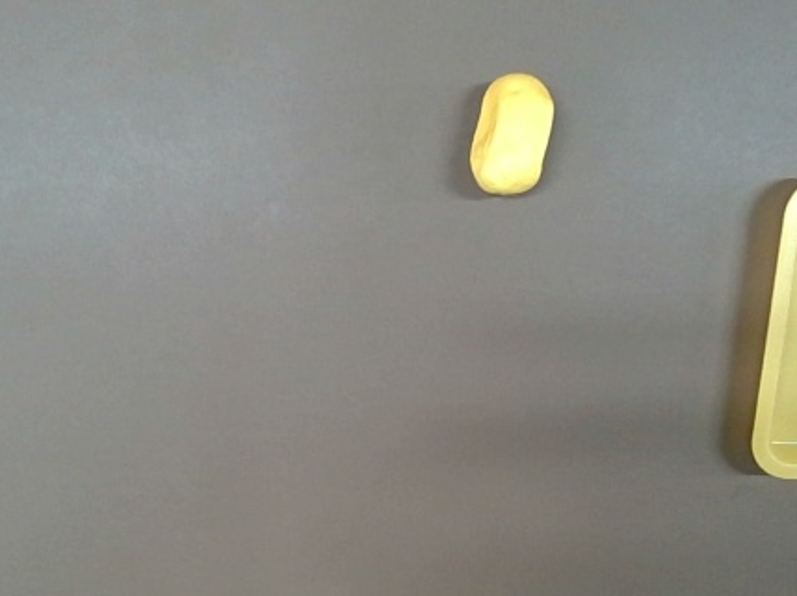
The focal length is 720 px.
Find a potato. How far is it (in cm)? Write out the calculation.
Position in the image: (515, 125)
Edges: (498, 193), (526, 75)
Apparent span = sqrt((526 - 498)**2 + (193 - 75)**2) = 121 px
Actual span ~ 8.9 cm
Depth = focal length * actual span / apparent span = 720 * 8.9 / 121 = 53.0 cm
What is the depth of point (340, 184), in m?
0.603
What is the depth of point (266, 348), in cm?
63.3
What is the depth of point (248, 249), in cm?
61.7
